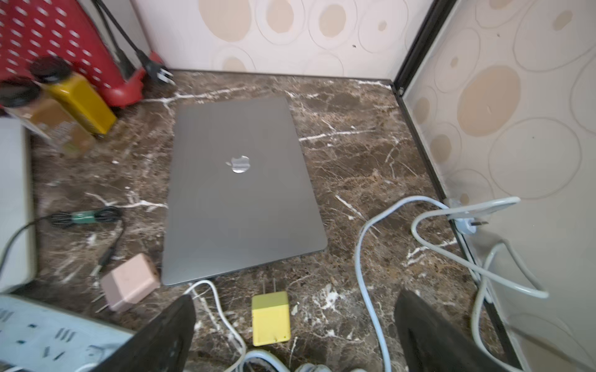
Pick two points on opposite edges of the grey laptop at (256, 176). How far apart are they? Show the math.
Actual span ≈ 21.2 cm
Edge pixels: (168, 198), (305, 165)
Span in the image = √((305 - 168)² + (198 - 165)²) = 141 px
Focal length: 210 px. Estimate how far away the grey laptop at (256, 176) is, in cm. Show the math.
Distance = focal length × actual span / span in the image = 210 × 21.2 / 141 = 31.6 cm
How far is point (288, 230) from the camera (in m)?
0.293
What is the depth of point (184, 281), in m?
0.251
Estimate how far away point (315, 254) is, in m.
0.293
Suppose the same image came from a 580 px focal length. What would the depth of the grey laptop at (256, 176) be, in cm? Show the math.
Distance = focal length × actual span / span in the image = 580 × 21.2 / 141 = 87.2 cm
